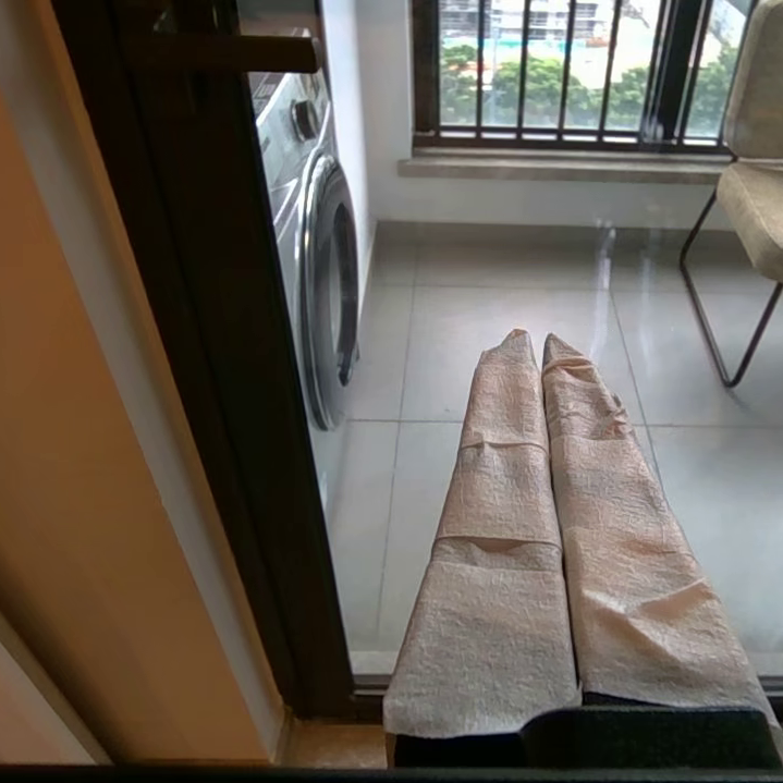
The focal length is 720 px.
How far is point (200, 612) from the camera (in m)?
0.731
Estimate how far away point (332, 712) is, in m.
1.073
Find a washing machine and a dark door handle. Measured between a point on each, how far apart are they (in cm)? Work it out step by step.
Washing machine: pixel (308, 188), depth ≈ 101.2 cm
Dark door handle: pixel (154, 50), depth ≈ 41.4 cm
Offset across the image ≈ 11.9 cm
Depth offset = 101.2 - 41.4 = 59.8 cm
Distance = sqrt(offset across the image^2 + depth offset^2) = sqrt(11.9^2 + 59.8^2) = 61.0 cm
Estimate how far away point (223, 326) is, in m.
0.607
